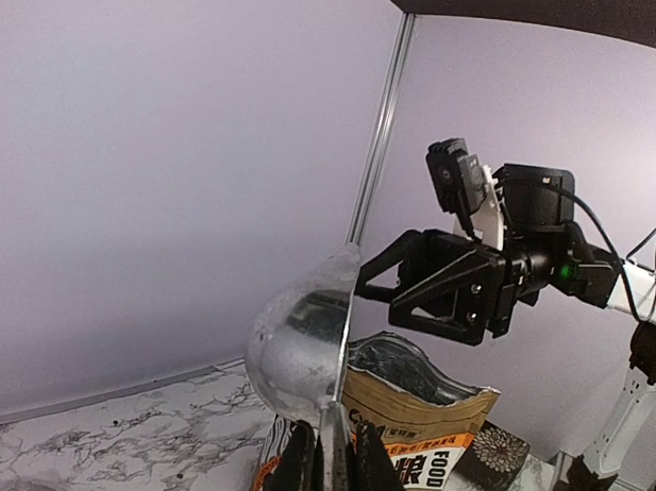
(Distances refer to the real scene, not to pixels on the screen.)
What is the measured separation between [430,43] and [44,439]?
1195mm

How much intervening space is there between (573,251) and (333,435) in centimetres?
31.0

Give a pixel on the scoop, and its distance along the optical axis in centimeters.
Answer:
(302, 340), 11.3 centimeters

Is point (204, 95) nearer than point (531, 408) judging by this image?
Yes

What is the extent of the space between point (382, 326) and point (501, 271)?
75.5 centimetres

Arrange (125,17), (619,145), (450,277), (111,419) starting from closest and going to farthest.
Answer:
(450,277) → (125,17) → (111,419) → (619,145)

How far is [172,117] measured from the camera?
534 mm

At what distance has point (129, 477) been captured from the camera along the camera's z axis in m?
0.402

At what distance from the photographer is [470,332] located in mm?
237

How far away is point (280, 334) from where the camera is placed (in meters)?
0.117

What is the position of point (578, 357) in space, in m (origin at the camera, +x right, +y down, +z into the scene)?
(0.545, 0.242, 0.623)

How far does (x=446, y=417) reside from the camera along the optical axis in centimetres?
29.7

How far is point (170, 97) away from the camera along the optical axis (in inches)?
20.38

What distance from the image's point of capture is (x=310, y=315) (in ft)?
0.390

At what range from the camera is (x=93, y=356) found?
0.537 metres

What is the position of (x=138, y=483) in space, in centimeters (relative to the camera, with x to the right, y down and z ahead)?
(-28.1, 34.9, 39.9)

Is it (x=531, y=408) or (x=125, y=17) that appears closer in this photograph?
(x=125, y=17)

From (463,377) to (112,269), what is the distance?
805mm
